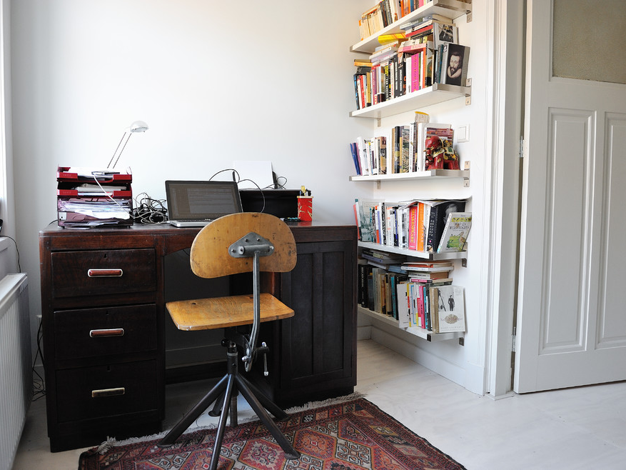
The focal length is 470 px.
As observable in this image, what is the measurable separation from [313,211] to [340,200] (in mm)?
209

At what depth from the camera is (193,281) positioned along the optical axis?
2659 mm

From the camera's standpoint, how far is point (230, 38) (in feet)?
8.95

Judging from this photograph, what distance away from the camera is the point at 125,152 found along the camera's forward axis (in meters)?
2.50

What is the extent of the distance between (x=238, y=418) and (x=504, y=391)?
1.32 m

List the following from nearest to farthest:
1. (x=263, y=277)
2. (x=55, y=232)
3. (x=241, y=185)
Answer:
(x=55, y=232)
(x=263, y=277)
(x=241, y=185)

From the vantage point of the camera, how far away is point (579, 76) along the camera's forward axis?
2.39m

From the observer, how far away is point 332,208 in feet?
10.2

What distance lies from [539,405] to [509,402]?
138 mm

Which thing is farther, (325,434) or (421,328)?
(421,328)

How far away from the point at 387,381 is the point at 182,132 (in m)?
1.79

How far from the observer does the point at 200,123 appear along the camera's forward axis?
2.68m

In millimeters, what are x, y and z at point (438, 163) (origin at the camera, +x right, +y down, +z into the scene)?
(658, -372, 2437)

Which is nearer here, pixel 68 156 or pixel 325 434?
pixel 325 434

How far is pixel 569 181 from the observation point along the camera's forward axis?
238 cm

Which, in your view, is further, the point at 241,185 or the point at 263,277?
the point at 241,185

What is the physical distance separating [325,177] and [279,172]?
33 cm

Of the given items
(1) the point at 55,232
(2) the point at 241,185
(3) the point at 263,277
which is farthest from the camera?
(2) the point at 241,185

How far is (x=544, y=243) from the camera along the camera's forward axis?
2345 millimetres

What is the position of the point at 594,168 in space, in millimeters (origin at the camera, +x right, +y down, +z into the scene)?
(1467, -347, 2416)

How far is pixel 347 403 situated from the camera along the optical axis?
7.35ft

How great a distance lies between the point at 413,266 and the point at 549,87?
1.13 meters

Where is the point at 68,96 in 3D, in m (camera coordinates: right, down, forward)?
(-1.25, -0.71, 2.39)
